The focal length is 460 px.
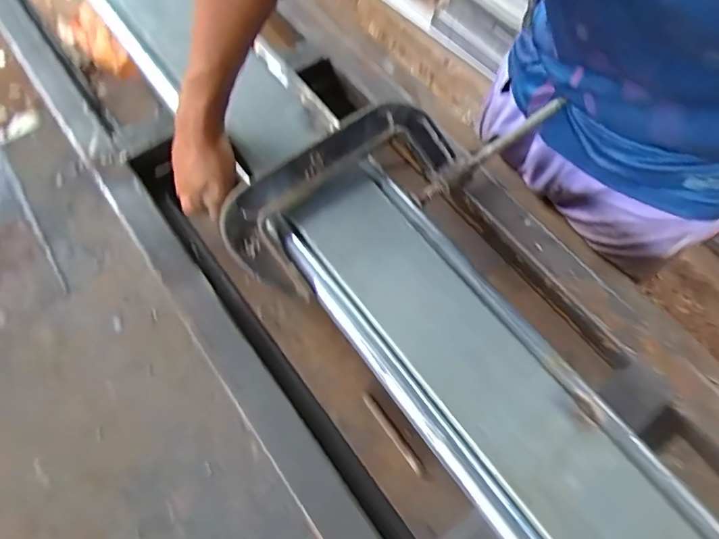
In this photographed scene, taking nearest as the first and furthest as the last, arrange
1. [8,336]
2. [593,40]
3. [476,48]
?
[593,40], [8,336], [476,48]

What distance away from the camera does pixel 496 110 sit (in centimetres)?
64.2

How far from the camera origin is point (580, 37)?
1.091 ft

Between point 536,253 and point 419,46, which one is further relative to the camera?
point 419,46

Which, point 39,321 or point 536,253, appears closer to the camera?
point 536,253

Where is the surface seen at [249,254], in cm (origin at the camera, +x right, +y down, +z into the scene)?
(-10.1, -1.3, 42.1)

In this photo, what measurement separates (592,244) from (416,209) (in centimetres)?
28.4

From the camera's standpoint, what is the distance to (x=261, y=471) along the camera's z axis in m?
0.487

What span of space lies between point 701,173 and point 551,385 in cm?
26.9

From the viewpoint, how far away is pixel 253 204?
1.380 ft

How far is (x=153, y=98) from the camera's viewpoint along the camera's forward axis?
81.9 centimetres

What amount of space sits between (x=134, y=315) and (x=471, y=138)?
0.533 m

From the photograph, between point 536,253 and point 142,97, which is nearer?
point 536,253

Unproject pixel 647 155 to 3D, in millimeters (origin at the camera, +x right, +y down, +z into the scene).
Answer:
(293, -117, 468)

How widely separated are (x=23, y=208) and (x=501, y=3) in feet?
4.503

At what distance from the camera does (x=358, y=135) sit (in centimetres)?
46.0

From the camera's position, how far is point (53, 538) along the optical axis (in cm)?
47.0

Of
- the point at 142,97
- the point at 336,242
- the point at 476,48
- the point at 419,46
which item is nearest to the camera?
the point at 336,242

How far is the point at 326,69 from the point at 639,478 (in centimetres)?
54.8

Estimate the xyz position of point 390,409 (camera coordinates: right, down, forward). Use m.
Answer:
(0.036, 0.159, 0.522)

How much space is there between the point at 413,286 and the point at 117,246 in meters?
0.421

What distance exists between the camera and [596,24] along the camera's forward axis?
299mm

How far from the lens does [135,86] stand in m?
0.783
